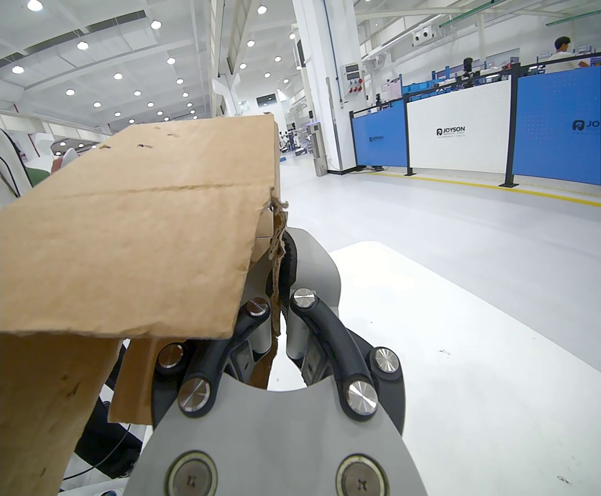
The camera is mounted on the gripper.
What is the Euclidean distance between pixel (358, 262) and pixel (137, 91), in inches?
264
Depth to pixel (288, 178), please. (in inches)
198
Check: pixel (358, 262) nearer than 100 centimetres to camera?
yep
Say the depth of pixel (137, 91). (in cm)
498
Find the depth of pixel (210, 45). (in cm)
413
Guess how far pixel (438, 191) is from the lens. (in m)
2.56
